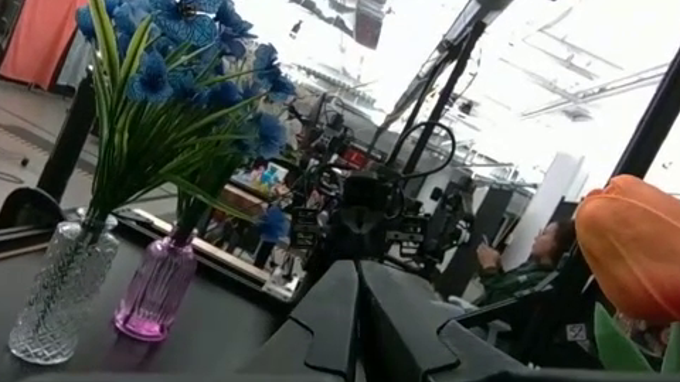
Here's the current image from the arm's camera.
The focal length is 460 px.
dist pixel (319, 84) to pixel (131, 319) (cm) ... 506
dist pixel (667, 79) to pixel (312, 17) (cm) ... 502
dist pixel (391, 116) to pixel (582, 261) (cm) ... 464
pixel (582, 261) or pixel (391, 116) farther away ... pixel (391, 116)
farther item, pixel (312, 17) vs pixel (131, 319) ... pixel (312, 17)
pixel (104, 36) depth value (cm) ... 26
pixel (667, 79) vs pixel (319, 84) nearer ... pixel (667, 79)
